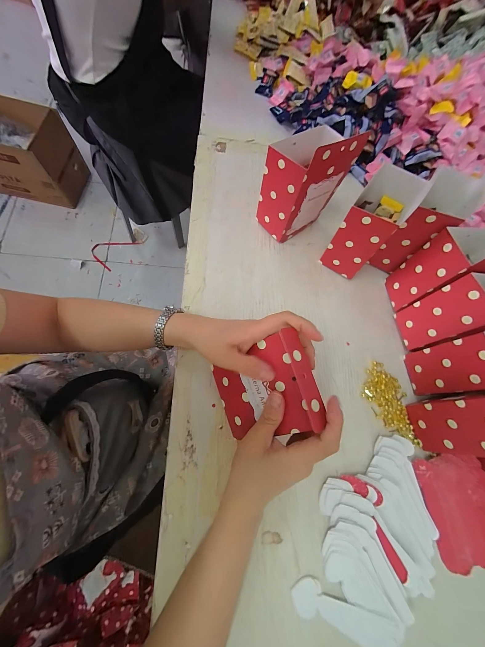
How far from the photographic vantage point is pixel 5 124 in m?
0.992

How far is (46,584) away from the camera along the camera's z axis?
0.696m

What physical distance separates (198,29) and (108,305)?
1008 mm

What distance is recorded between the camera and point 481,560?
297 mm

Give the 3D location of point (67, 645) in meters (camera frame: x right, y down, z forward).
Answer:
(-0.448, 0.825, 0.595)

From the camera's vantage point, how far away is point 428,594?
0.280 meters

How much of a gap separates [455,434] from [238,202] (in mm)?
454

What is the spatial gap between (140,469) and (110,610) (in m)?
0.746

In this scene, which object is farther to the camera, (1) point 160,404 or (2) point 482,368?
(1) point 160,404

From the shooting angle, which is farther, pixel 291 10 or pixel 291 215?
pixel 291 10

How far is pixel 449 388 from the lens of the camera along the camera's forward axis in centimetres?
30.4

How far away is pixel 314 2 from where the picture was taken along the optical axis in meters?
0.516

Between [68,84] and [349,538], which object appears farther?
[68,84]

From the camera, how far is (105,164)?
725mm

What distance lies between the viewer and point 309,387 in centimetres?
21.4

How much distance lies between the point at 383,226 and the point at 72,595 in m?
1.195

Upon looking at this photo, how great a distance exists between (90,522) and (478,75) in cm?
100.1

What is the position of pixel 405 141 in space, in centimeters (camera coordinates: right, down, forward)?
(31.0, -34.5, 44.1)

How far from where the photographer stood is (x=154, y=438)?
387 mm

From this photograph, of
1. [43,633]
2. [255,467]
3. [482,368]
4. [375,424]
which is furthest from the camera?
[43,633]

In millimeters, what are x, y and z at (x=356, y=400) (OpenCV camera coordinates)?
(167, 112, 340)

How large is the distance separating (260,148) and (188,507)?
23.47 inches

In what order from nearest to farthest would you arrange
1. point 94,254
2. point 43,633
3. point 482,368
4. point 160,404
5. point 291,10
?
1. point 482,368
2. point 160,404
3. point 291,10
4. point 43,633
5. point 94,254
